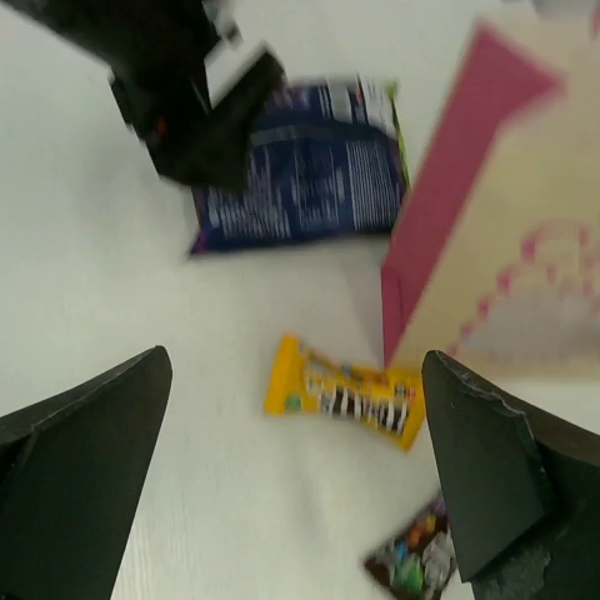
Can you confirm the dark packet at (x=416, y=563) lies to the right of the end effector? Answer yes or no. Yes.
Find the depth of the dark packet at (x=416, y=563). 359 millimeters.
